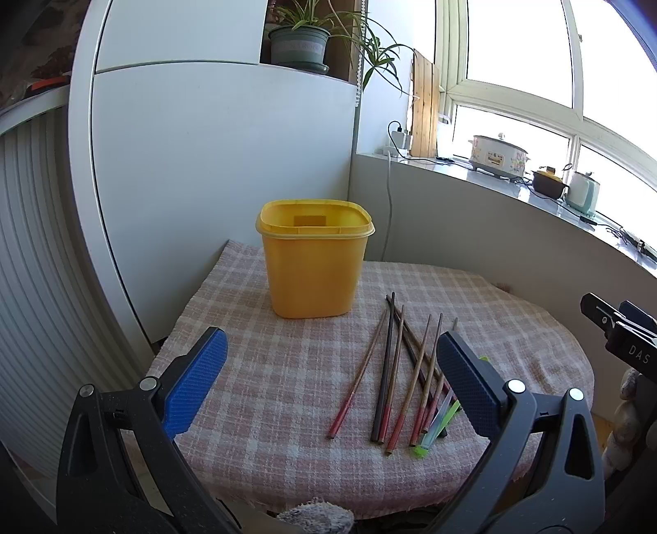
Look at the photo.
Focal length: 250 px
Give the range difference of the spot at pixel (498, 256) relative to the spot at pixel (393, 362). Around 204mm deeper.
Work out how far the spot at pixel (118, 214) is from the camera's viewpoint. 297mm, roughly.
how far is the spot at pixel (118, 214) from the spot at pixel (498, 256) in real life Roughly 752mm in a straight line.
